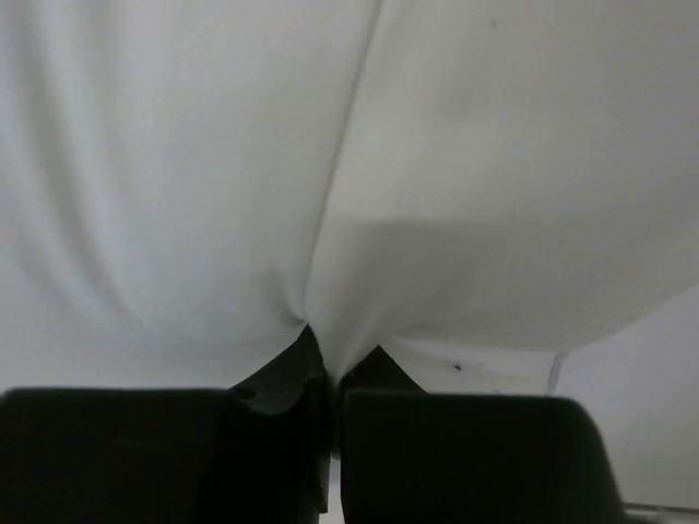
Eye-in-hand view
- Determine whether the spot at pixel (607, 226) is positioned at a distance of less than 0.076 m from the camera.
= No.
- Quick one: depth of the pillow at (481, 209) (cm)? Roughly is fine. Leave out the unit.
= 15
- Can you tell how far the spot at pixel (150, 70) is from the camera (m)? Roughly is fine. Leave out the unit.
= 0.13
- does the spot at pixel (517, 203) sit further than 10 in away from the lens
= No.
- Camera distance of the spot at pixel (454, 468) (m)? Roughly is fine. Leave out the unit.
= 0.03
